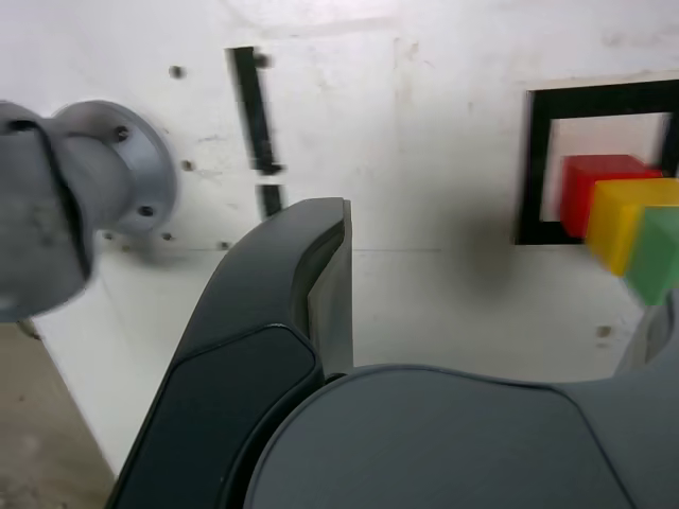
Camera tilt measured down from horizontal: 61 degrees
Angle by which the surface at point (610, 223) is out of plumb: 2 degrees
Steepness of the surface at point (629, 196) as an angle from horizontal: 87 degrees
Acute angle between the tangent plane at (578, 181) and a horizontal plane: 87 degrees
